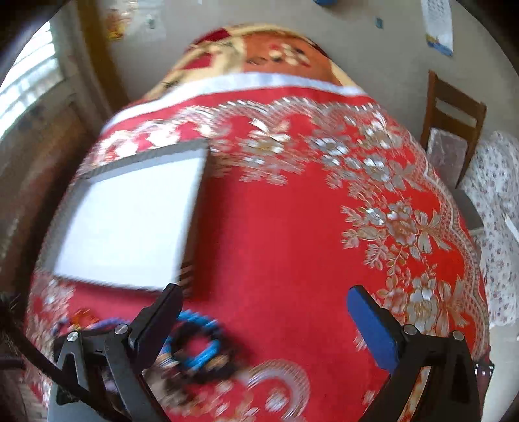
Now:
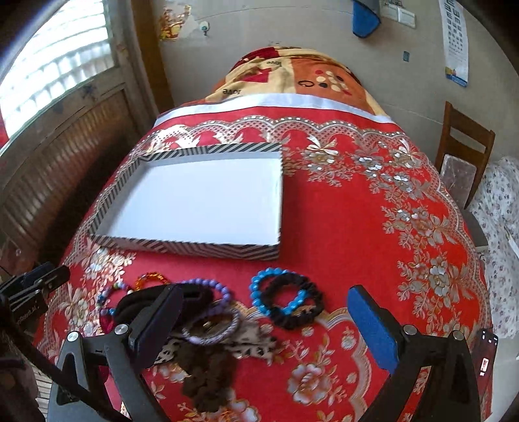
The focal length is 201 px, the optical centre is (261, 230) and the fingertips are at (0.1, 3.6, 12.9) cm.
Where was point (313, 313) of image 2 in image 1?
[228, 368]
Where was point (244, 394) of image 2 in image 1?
out of view
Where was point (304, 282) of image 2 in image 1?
[214, 331]
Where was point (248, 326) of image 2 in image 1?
[156, 377]
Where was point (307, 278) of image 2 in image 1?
[220, 325]
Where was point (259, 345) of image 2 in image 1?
[167, 398]
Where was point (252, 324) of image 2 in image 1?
[161, 375]
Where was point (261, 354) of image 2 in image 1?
[172, 407]
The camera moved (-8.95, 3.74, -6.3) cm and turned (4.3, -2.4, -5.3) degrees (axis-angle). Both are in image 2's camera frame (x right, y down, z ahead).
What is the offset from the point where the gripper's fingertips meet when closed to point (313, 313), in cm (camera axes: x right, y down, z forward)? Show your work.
Match in image 1: (228, 368)
Lens distortion: too large to triangulate
Depth by eye ~ 19.0 cm
Right of the camera ~ 5.4 cm
Down from the camera ~ 8.6 cm
Offset = (right, down, depth) - fingertips = (5.4, 8.6, 19.0) - (0.1, 3.6, 12.9) = (5.3, 5.0, 6.1) cm
Is that point where the fingertips would close? no
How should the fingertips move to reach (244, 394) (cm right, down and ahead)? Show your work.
Match in image 1: out of view, so can't triangulate
Depth by eye ~ 15.3 cm
Right of the camera ~ -1.7 cm
Down from the camera ~ 16.6 cm
Offset = (right, down, depth) - fingertips = (-1.7, 16.6, 15.3) - (0.1, 3.6, 12.9) = (-1.8, 13.0, 2.4) cm
Is that point where the fingertips would close? no
